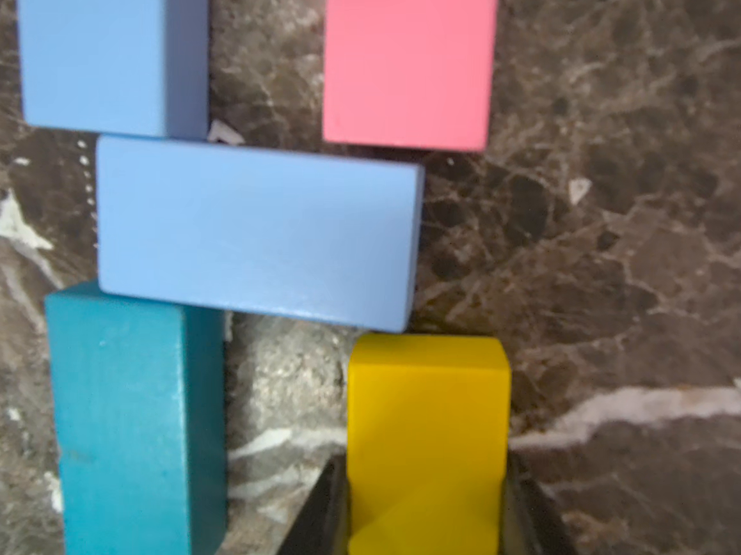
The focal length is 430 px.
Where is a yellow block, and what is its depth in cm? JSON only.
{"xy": [428, 384], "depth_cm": 8.0}
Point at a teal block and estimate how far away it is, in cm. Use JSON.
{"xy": [138, 373], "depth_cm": 8.7}
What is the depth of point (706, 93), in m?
0.083
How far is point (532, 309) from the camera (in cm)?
9.2
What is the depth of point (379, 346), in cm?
8.7
